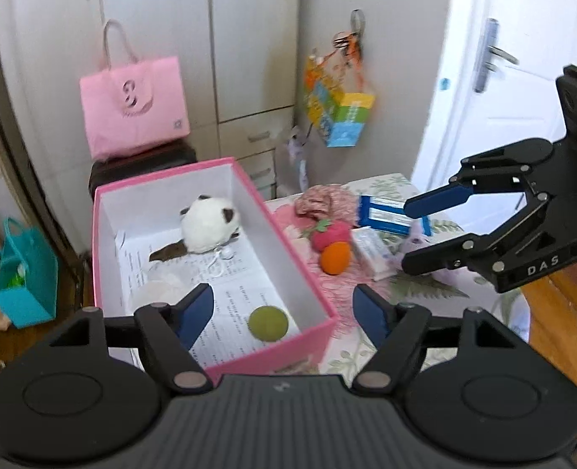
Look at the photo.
(1) If I'm looking through this camera, how far away is the surface at (304, 284)?
Solution: ~31.1 centimetres
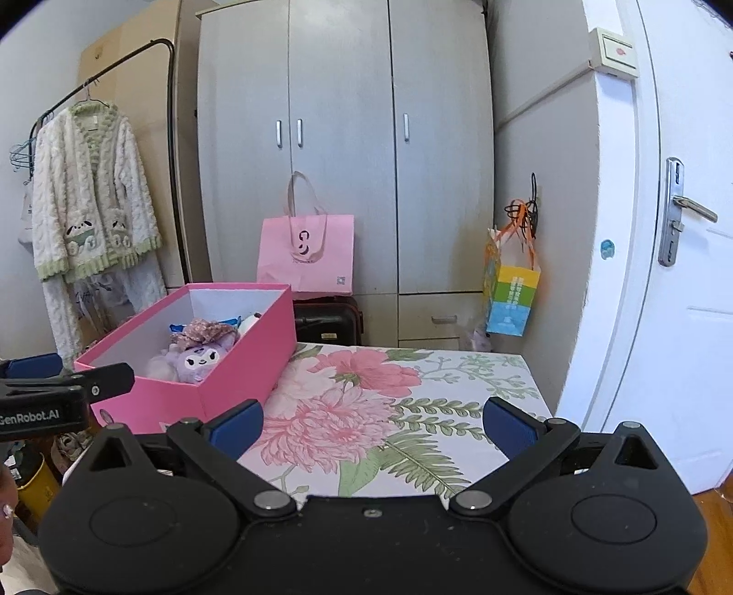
(2) If I'm looking through this camera, how far away is the surface at (207, 56)?
Solution: ~84.3 centimetres
